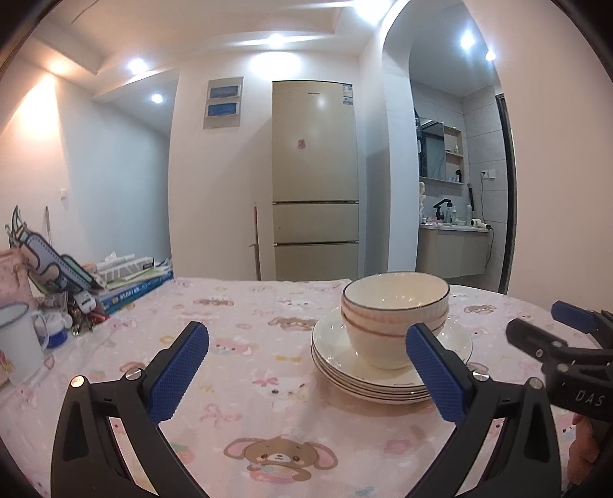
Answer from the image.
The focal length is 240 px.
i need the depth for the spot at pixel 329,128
About 1.28 m.
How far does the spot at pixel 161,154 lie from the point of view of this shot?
About 3.27 m.
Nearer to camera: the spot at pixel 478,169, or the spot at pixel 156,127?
The spot at pixel 478,169.
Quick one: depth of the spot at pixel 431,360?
About 0.08 m.
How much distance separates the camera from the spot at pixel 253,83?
About 1.58 m.
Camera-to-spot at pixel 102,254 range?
About 2.05 m.
